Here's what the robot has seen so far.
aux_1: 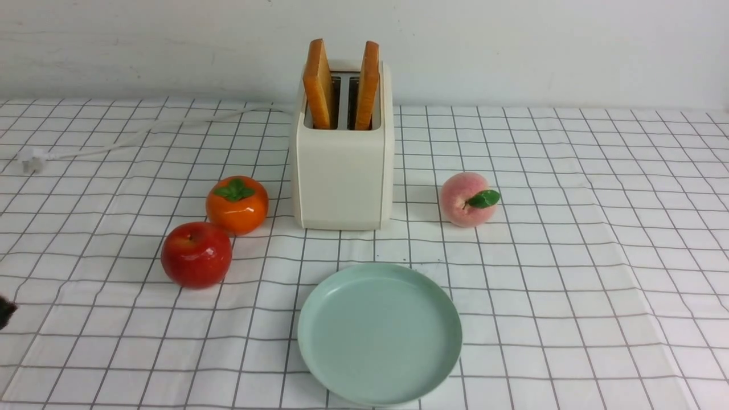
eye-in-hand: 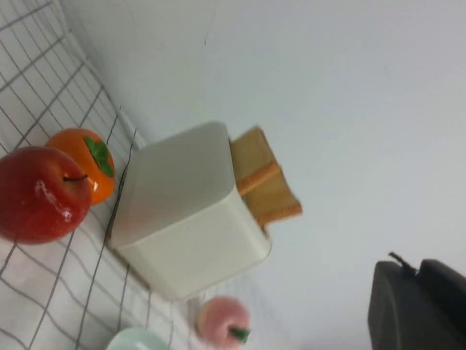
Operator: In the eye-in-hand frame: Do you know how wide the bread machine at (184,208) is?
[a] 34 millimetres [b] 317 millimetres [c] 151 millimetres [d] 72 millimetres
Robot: [c] 151 millimetres
